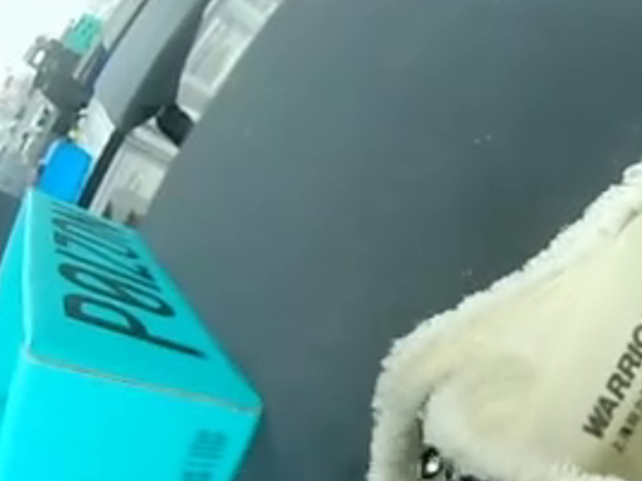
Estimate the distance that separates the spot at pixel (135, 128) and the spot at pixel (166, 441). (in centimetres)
102.0 cm
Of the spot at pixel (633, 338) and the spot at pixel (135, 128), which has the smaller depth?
the spot at pixel (633, 338)
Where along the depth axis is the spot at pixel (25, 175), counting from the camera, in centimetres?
164.9 cm
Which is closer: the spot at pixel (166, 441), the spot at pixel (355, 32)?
the spot at pixel (166, 441)
